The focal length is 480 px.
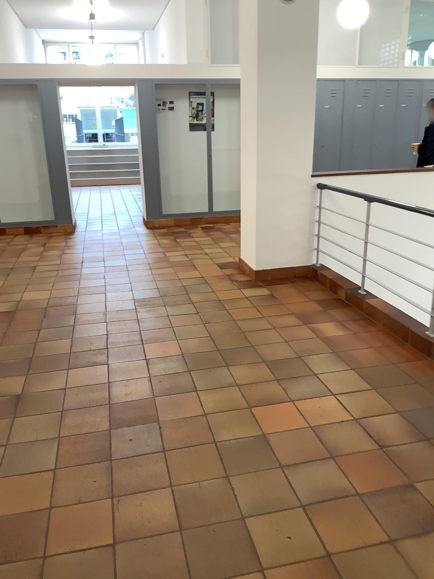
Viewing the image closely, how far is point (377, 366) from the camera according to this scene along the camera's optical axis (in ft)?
10.2

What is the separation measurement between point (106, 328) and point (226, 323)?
95 cm

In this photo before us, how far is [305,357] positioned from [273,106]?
8.02 feet

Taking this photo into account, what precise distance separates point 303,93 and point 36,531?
159 inches

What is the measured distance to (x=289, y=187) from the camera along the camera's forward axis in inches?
185

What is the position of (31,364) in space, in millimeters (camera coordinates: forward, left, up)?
(3229, 1236, -543)

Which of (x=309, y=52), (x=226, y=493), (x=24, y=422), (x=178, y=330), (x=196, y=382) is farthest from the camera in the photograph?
(x=309, y=52)

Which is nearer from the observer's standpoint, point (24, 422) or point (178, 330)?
point (24, 422)

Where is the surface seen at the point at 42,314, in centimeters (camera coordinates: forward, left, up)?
(407, 146, -26)

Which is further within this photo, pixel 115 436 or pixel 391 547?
pixel 115 436

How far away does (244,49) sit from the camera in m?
4.33

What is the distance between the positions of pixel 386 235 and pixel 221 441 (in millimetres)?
2158

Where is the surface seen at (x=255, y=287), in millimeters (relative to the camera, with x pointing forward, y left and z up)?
(4613, -377, -39)

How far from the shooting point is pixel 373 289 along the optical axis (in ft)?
13.0

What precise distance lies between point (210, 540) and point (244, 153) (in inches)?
140

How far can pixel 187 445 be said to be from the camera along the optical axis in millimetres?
2365

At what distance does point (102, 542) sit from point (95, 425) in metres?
0.78

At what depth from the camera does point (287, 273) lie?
494 centimetres

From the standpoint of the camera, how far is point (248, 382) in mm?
2953

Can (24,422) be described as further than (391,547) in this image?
Yes

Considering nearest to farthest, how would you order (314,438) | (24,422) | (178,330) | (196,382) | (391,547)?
(391,547), (314,438), (24,422), (196,382), (178,330)

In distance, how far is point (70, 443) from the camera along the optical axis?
239cm

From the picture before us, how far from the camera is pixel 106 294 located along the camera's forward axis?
4.53m
